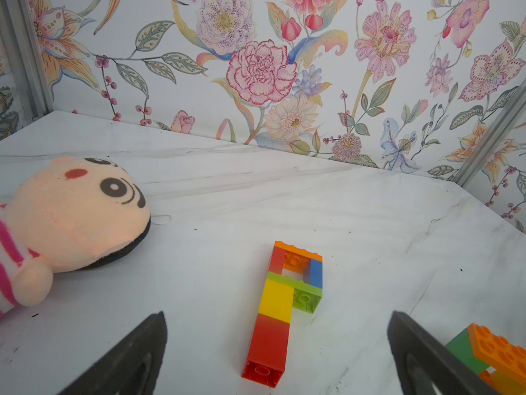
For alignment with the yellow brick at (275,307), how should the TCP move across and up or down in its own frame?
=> Left by 0.1 inches / down by 4.0 inches.
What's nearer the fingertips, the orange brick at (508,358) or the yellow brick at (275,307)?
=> yellow brick
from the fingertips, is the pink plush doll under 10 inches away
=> Yes.
